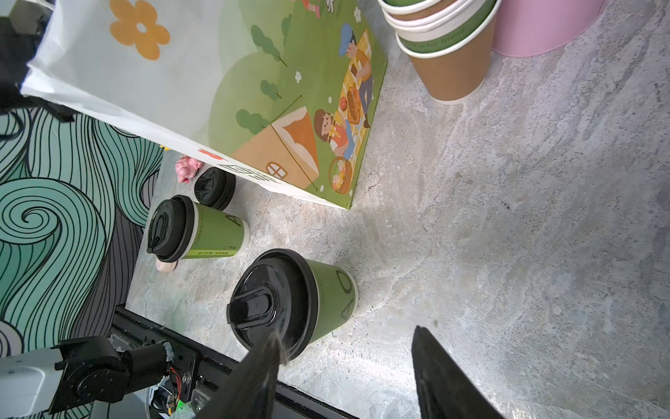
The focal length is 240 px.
State the lateral offset of the green paper cup located at 192,230 with respect to the gripper tips. (in cm) Just the number. Positive means right.
Answer:
-20.2
Is the round black lid located at 168,220 on the gripper's right or left side?
Answer:
left
Please tell me the depth of the green paper cup located at 192,230 as seen from the camera. (in cm) Just the number.
Answer:
31.6
How far forward, along the gripper's axis, is the round black lid located at 168,220 from the tips of the jaws, in cm? Just the number.
Answer:
21.3
